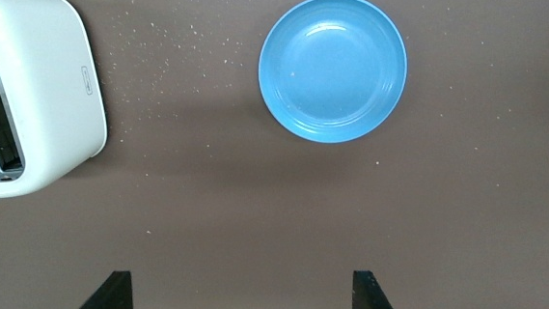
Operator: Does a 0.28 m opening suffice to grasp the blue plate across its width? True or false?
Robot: True.
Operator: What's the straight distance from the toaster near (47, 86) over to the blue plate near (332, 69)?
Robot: About 0.350 m.
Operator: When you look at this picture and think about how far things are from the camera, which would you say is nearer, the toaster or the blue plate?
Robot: The toaster.
